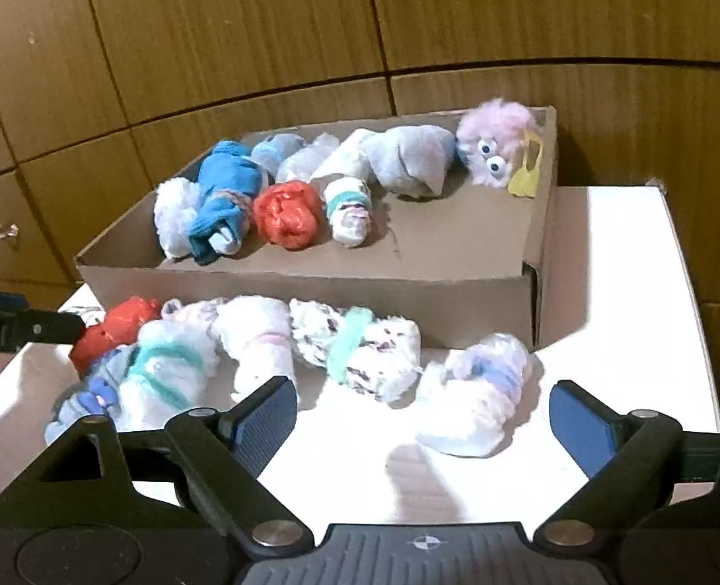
[request] How far back from the lens is the white table at (618, 288)? (Unit: cm) Return JSON.
[reply] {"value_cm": 24.1}
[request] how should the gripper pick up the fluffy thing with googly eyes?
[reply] Gently, with a light squeeze around its body
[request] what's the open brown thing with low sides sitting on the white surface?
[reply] It's a shallow cardboard box.
[request] depth from camera for pixel (362, 50)
(Unit: cm) Return JSON.
[reply] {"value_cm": 38.0}
[request] Please verify whether the lens is less than 20 cm from the pink fuzzy toy at (497, 150). Return JSON.
[reply] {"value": false}
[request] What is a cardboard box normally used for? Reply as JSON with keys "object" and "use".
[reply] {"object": "cardboard box", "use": "holding, storing or shipping items"}
